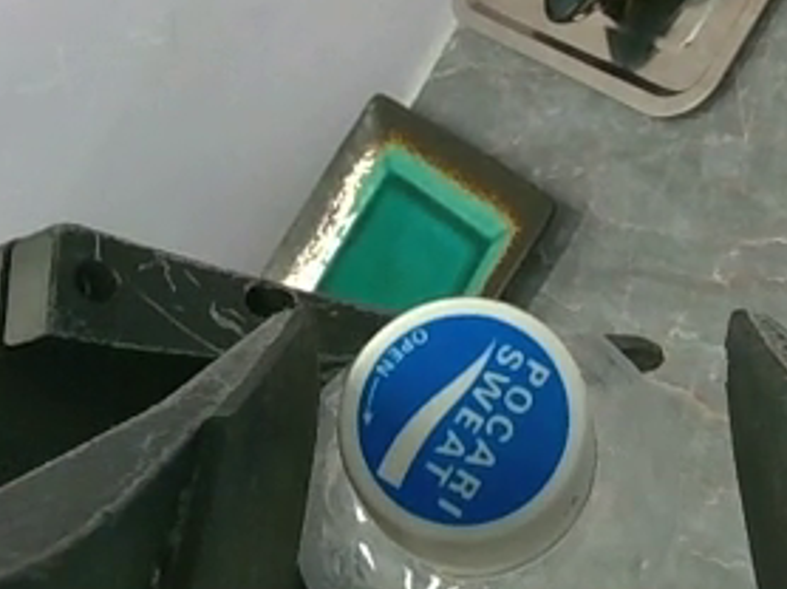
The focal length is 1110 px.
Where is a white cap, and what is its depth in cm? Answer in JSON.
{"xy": [465, 426], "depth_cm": 12.4}
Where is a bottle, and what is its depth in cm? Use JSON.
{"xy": [491, 519], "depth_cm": 12.1}
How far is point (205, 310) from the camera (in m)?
0.206
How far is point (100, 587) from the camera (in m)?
0.074
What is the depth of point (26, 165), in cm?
70.9
